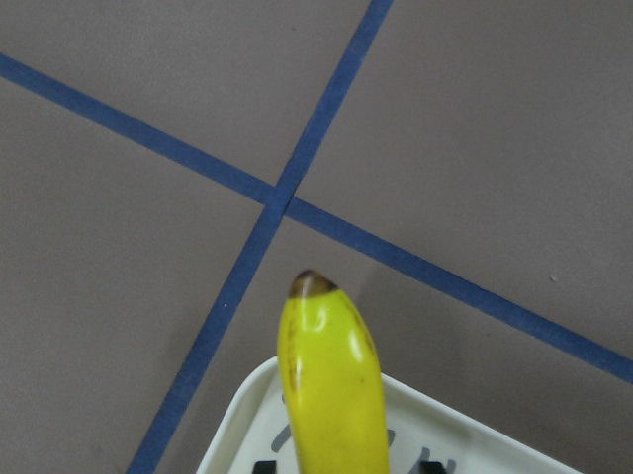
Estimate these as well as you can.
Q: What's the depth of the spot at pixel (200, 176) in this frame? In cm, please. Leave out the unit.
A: 21
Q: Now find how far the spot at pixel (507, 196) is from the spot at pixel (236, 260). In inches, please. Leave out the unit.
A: 5
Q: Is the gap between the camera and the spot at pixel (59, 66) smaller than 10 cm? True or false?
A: False
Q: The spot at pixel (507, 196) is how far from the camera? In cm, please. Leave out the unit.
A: 21
